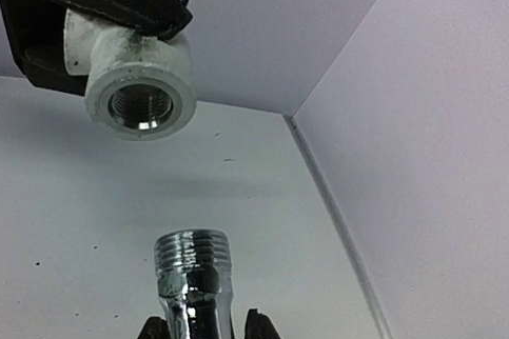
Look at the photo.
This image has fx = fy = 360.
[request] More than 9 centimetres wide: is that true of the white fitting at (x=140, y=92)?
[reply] no
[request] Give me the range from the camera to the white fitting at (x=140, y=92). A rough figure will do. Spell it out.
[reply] twelve centimetres
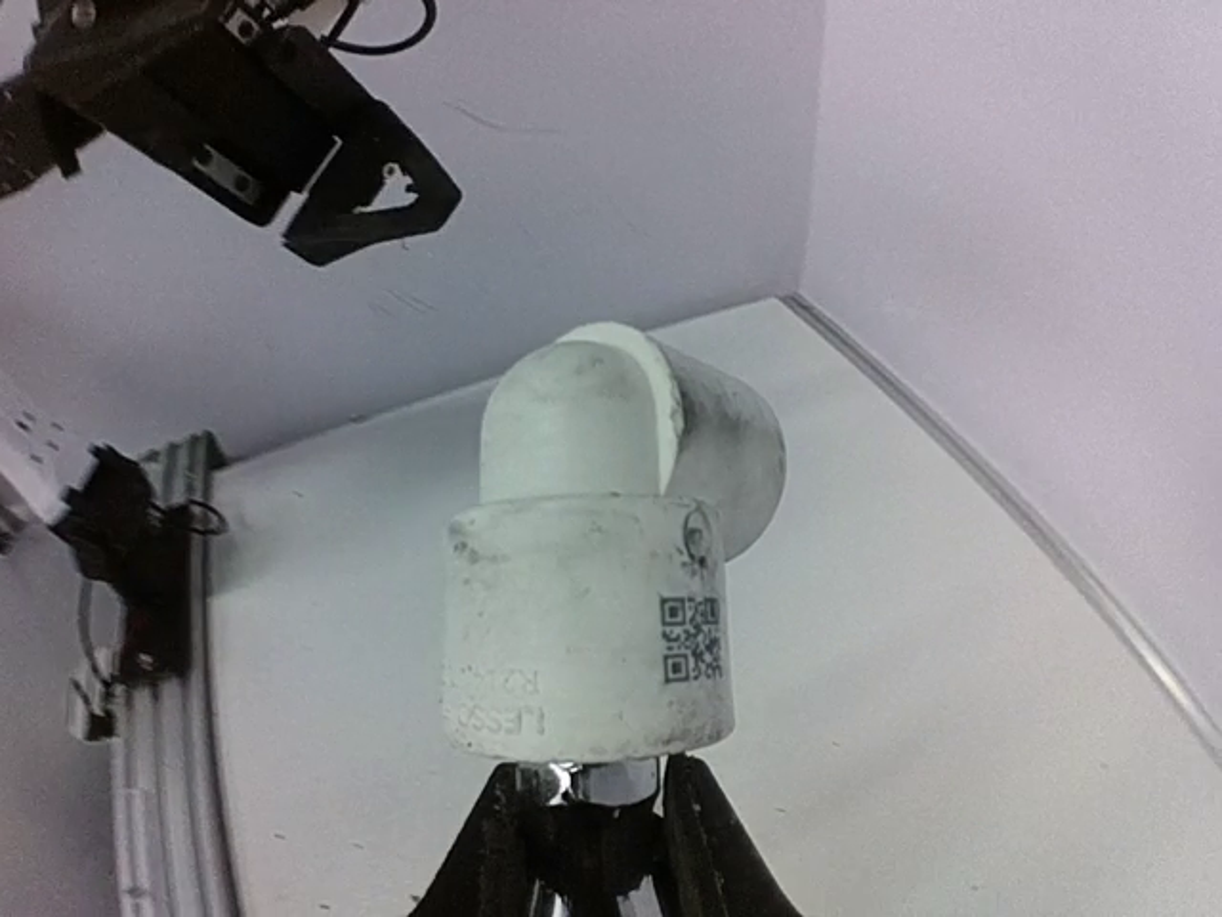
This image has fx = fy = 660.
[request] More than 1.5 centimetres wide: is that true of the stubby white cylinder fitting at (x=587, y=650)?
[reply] yes
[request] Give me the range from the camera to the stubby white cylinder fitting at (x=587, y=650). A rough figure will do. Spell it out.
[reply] seven centimetres
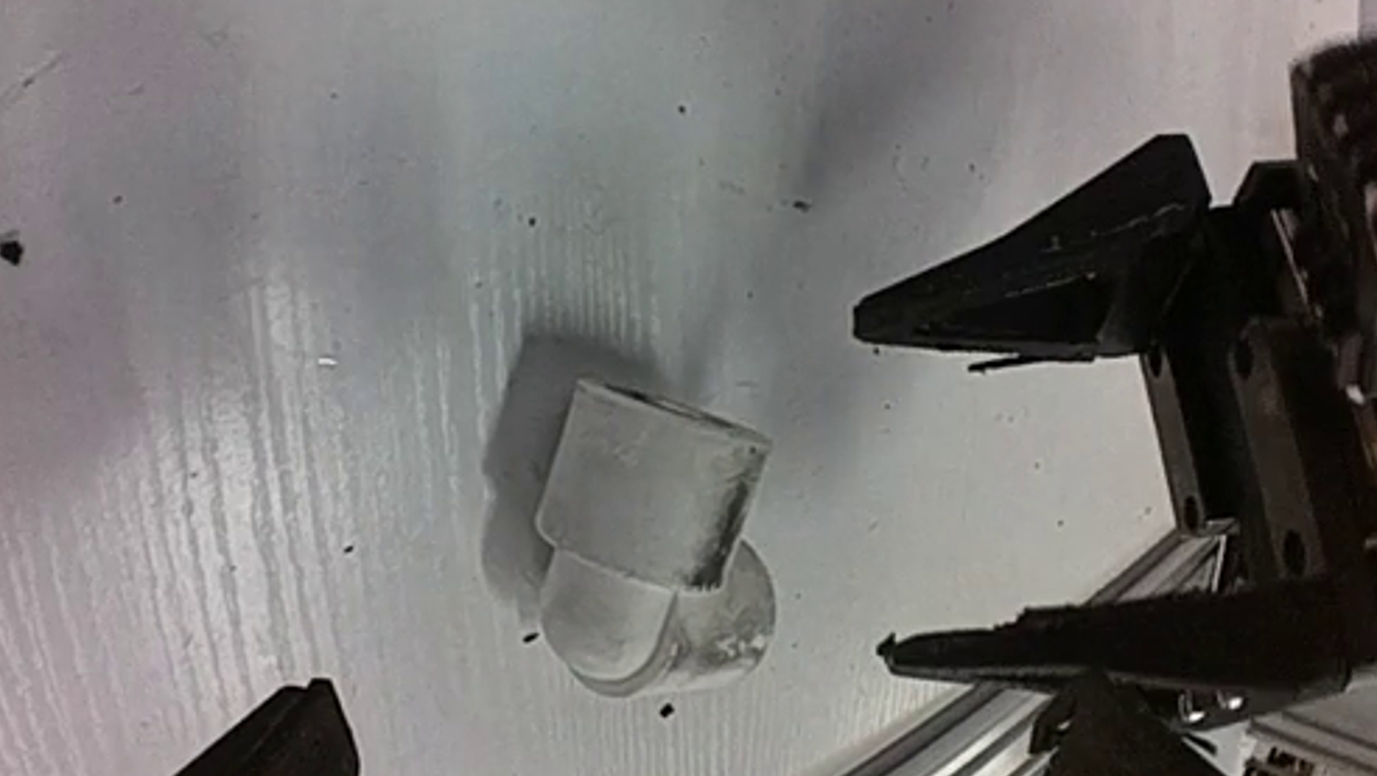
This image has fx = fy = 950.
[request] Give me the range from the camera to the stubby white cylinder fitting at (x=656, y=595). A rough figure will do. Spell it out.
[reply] sixteen centimetres
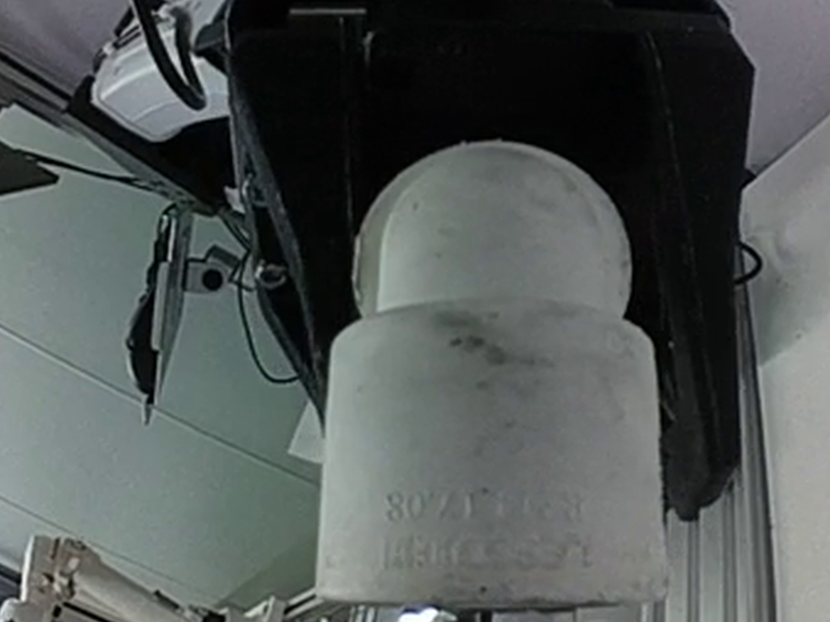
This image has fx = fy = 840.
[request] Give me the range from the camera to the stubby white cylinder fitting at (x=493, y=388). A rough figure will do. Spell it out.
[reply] eight centimetres
